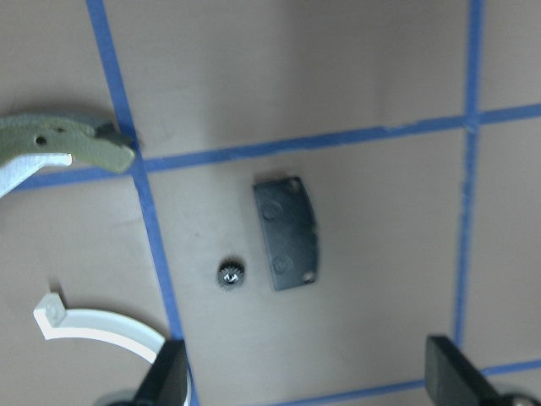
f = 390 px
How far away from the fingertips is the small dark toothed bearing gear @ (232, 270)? 14.5 cm
